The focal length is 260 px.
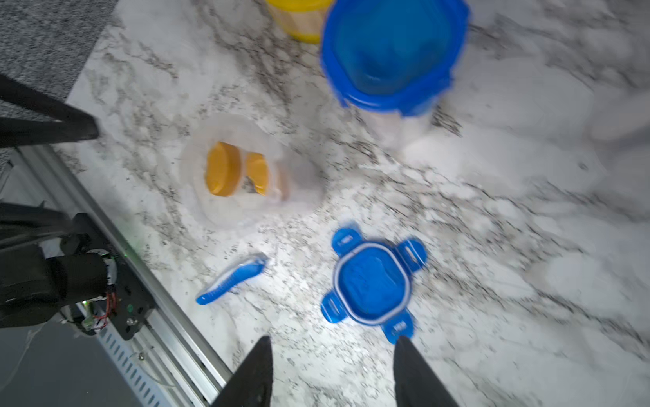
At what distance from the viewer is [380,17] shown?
163mm

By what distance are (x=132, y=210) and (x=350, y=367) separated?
1.235 feet

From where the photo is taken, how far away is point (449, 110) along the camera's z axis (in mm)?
280

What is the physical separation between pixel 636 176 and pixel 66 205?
2.448ft

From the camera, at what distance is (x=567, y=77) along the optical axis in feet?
0.821

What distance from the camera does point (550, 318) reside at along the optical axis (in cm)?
24.4

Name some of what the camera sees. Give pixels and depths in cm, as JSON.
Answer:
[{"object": "closed blue-lidded tub", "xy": [395, 44], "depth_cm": 16.3}]

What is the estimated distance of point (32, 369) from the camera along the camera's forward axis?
0.452 m

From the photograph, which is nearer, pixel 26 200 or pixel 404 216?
pixel 404 216

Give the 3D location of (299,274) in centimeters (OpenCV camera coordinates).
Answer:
(-3.1, 8.0, 32.3)

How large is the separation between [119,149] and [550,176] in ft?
1.882

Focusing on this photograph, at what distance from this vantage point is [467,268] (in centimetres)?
26.7

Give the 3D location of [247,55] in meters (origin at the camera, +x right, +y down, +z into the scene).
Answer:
(-0.105, -0.188, 0.362)

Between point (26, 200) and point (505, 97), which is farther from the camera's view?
point (26, 200)

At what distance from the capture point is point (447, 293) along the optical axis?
272 millimetres

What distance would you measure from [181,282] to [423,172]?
0.349 meters

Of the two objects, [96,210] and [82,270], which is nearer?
[82,270]

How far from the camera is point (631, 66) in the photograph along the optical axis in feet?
0.774
